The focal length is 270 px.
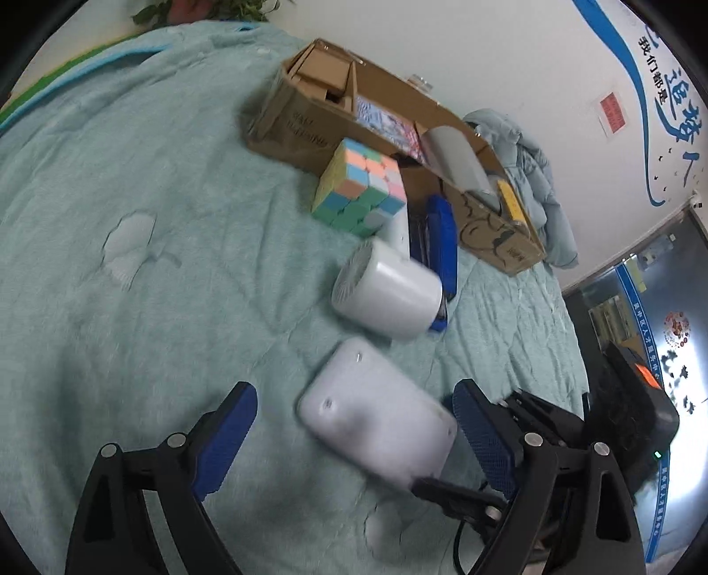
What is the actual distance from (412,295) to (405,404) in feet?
0.25

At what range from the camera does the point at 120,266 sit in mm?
121

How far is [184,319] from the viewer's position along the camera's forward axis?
0.462 feet

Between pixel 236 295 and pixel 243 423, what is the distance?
3.77 inches

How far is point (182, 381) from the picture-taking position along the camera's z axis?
0.414 ft

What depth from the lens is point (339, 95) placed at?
31.0 centimetres

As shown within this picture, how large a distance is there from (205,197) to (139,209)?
0.06 meters

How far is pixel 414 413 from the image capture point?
0.18 m

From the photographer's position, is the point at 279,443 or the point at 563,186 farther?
the point at 563,186

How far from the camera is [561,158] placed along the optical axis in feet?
3.07

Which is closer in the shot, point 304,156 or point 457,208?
point 304,156

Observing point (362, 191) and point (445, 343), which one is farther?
point (445, 343)

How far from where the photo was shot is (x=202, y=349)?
14.1cm

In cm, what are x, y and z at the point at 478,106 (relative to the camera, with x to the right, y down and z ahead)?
(50.8, -80.9, 79.7)

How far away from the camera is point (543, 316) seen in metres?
0.46

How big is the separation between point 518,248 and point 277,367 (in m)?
0.39

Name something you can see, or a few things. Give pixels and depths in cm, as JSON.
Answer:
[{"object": "pale blue jacket", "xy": [536, 177], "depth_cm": 56.5}, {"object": "blue stapler", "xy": [438, 248], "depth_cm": 26.0}, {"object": "pastel puzzle cube", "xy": [361, 190], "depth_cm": 20.9}, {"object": "white handheld fan", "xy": [390, 292], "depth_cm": 17.5}, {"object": "open cardboard box", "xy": [288, 120], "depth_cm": 20.8}, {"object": "white flat rounded case", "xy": [376, 425], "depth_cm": 16.6}]

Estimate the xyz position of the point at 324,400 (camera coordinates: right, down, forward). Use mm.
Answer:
(-17, 57, 160)
